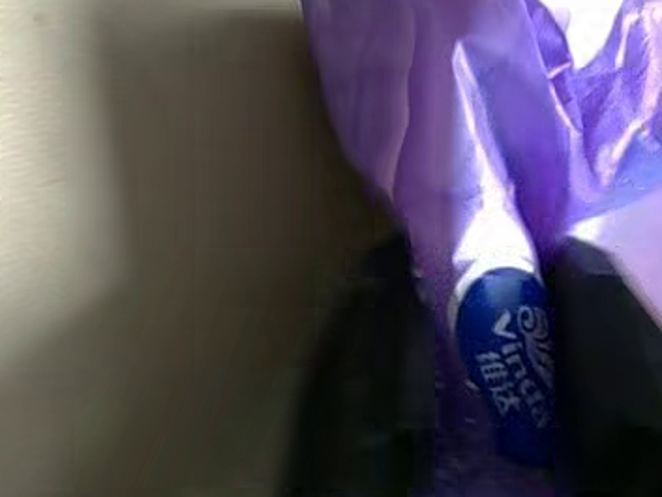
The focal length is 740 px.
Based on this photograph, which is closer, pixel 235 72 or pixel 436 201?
pixel 436 201

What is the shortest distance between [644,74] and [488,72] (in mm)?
40

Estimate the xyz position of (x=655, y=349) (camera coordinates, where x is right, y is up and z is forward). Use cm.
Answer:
(3.6, -1.1, 7.9)

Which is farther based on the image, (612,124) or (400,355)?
(612,124)

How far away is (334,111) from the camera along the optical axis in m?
0.109

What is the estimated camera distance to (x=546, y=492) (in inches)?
3.53

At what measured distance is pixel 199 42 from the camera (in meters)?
0.112

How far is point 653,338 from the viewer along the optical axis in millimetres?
80

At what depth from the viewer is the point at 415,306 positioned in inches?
3.39

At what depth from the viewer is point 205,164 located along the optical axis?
0.359ft

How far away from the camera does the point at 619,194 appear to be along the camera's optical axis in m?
0.111

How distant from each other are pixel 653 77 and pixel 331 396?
0.079 meters

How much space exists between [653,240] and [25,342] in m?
0.089

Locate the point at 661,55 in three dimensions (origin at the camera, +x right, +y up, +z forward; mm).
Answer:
(56, 33, 117)

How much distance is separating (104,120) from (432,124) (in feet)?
0.141

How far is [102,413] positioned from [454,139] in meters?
0.054

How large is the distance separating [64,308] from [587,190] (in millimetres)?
71

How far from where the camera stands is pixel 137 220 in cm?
10.1

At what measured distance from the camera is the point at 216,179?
11.0cm

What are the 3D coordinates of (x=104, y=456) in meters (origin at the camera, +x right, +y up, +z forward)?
(-0.026, -0.025, 0.093)
